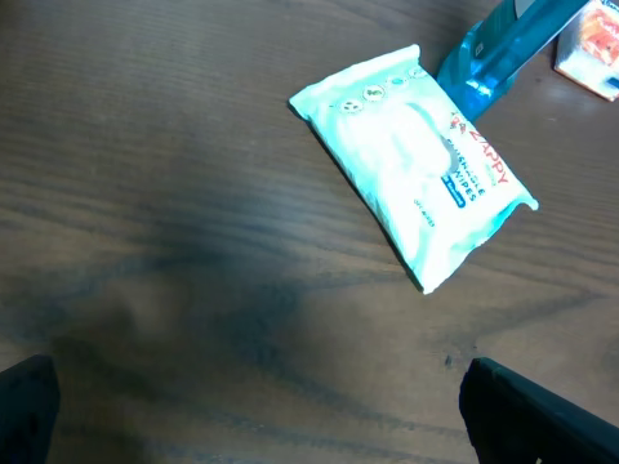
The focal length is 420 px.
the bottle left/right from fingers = 139 millimetres to the right.
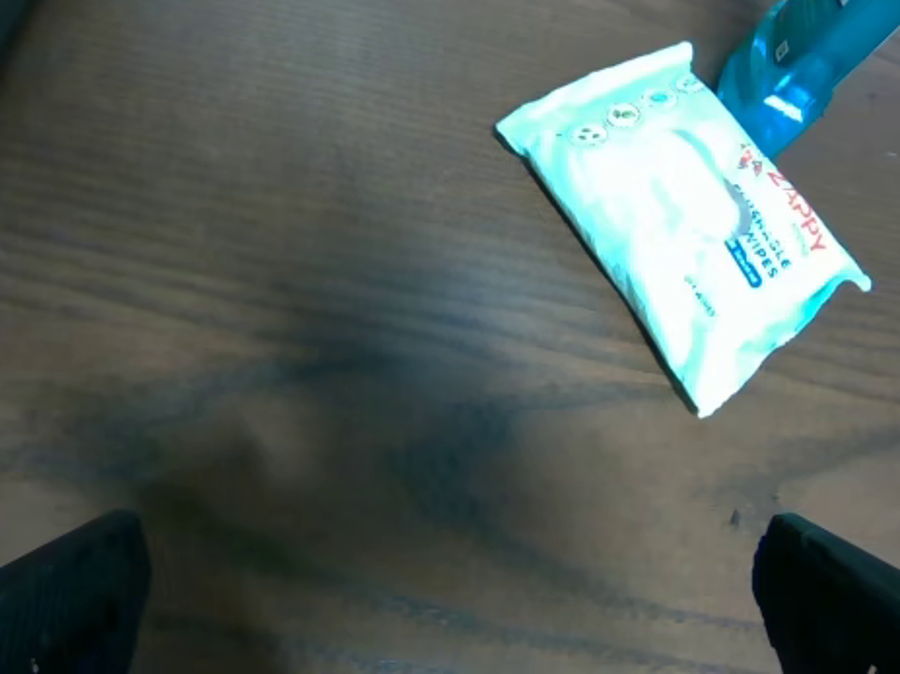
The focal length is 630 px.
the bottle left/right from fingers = 133 millimetres to the right.
